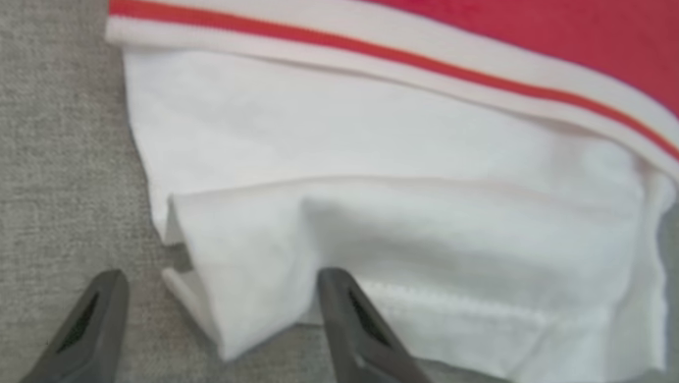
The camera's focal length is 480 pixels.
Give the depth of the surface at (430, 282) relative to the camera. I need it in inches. Around 4.4in.
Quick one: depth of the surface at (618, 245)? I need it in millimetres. 123mm or so.
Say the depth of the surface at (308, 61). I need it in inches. I'd say 4.5in.
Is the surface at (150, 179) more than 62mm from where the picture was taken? Yes
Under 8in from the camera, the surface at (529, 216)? Yes
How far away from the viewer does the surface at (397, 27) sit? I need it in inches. 4.9in or so.
